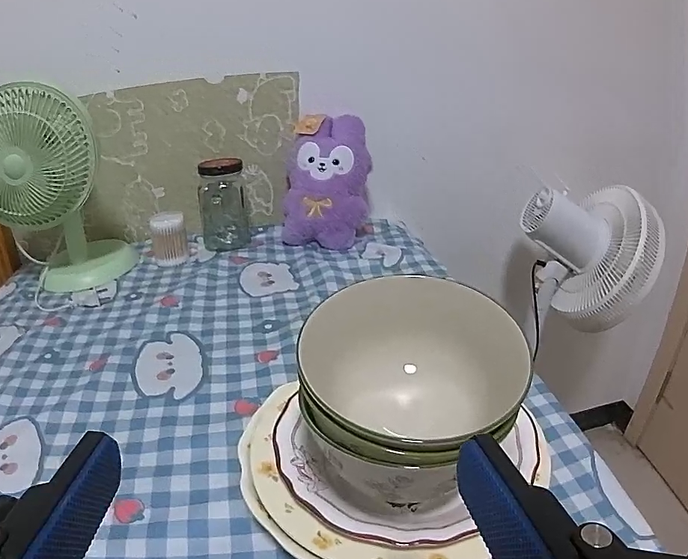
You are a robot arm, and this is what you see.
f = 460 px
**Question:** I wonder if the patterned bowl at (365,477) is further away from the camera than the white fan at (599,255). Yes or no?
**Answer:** no

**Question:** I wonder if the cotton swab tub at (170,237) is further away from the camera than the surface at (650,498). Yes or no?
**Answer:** no

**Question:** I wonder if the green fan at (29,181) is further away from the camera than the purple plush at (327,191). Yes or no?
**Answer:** no

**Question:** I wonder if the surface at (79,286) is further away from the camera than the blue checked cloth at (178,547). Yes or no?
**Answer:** yes

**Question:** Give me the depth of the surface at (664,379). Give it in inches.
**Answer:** 43.9 in

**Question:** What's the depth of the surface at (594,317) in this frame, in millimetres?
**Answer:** 723 mm

